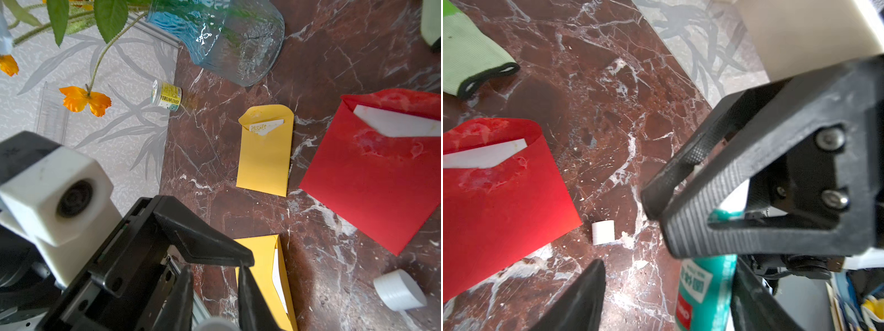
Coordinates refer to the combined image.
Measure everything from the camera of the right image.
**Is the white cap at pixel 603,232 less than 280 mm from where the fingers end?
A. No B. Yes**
B

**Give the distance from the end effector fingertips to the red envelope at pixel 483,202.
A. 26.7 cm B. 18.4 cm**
B

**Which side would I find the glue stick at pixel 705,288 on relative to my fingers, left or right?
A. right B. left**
A

